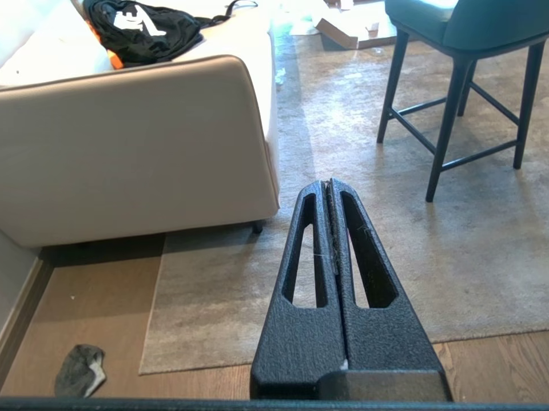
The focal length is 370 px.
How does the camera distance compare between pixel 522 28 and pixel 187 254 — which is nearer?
pixel 522 28

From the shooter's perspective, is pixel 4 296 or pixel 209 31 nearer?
pixel 4 296

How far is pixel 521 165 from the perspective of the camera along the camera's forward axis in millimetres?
1317

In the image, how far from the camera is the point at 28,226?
115.1 centimetres

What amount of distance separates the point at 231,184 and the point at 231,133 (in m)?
0.18

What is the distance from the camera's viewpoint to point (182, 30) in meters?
1.41

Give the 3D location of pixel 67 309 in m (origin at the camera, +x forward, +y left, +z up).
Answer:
(1.233, 0.669, -0.338)

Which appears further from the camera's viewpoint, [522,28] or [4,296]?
[4,296]

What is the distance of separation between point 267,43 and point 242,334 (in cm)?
104.1

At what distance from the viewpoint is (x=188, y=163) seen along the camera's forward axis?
38.50 inches

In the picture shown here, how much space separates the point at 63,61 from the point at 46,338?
2.725ft

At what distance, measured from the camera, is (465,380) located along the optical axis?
895 millimetres

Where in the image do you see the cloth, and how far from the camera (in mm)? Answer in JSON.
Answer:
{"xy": [79, 369], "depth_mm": 1063}

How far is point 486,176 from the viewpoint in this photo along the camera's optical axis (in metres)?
1.31

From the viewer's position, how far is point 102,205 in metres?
1.09

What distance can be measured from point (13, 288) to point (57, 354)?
259mm

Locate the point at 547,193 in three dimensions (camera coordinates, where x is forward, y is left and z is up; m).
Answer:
(1.217, -0.948, 0.041)

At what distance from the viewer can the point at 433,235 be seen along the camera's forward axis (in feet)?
3.88
